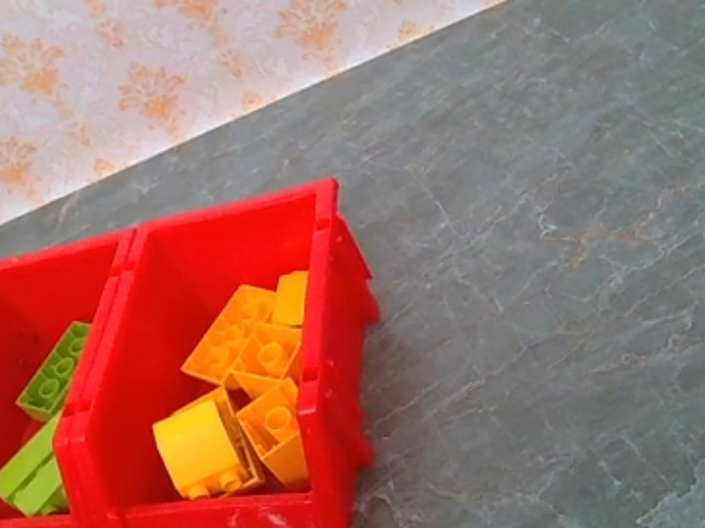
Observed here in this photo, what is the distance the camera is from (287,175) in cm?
54.5

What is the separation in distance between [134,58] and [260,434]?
1.231 feet

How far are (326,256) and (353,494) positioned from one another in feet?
0.369

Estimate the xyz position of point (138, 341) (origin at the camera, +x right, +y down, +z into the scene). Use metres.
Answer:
(-0.112, 0.040, 0.389)

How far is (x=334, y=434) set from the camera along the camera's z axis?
0.317 meters

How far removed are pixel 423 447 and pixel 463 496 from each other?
33mm

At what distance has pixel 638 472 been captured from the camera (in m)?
0.317

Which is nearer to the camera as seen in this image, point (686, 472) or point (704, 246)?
point (686, 472)

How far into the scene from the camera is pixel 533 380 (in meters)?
0.364

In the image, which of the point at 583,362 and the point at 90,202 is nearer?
the point at 583,362

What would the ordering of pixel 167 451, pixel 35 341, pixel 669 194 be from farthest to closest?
1. pixel 35 341
2. pixel 669 194
3. pixel 167 451

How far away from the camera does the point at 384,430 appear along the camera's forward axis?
0.373 meters

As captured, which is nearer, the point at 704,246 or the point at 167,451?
the point at 167,451

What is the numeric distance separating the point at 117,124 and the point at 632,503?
504mm

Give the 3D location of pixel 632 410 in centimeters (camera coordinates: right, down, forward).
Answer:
(12.5, 6.6, 33.7)

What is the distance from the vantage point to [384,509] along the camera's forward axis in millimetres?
344

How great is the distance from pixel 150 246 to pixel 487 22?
1.068 ft

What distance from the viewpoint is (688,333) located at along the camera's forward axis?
1.159 feet

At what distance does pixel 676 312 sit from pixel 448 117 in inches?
8.77

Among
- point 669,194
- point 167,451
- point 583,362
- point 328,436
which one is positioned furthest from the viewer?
point 669,194

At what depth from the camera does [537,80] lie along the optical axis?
0.519m

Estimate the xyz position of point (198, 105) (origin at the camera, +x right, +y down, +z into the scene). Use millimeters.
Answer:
(-130, -132, 641)

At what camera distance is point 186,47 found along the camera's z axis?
609 mm
